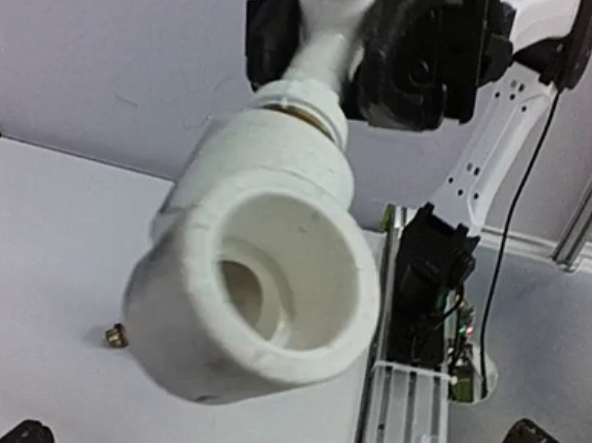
pixel (591,428) distance from viewpoint - 53.9cm
pixel (159,89) depth (from camera) - 75.6cm
pixel (283,219) depth - 10.0cm
depth of pixel (447,42) - 19.1cm
